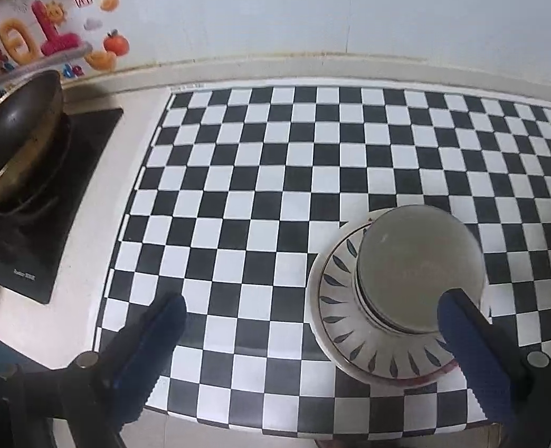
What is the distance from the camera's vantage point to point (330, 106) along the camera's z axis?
49.7cm

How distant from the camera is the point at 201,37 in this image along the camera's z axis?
0.50 metres

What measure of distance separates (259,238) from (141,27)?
0.45m

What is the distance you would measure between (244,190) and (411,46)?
376mm

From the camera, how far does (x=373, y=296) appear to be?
0.24m

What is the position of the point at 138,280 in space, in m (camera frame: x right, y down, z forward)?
(-0.190, 0.080, 0.410)

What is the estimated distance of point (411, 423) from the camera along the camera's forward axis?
288 mm

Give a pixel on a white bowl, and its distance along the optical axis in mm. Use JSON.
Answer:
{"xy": [419, 267], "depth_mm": 249}

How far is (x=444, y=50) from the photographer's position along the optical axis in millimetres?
446

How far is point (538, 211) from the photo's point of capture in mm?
366

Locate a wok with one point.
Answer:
[7,140]

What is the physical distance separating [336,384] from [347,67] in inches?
19.54

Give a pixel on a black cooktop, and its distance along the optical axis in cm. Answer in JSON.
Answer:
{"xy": [43, 209], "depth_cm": 47.6}

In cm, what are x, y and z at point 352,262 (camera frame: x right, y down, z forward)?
(8.5, 4.4, 35.1)

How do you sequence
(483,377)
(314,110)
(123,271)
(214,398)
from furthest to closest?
(314,110)
(123,271)
(214,398)
(483,377)

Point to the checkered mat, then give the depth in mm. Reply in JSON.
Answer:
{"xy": [307, 155], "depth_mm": 459}

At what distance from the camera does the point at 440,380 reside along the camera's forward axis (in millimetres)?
304

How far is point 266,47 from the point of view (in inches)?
19.95

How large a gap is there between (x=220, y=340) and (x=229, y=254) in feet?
0.36

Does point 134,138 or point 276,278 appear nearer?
point 276,278

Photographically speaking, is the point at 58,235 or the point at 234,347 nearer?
the point at 234,347
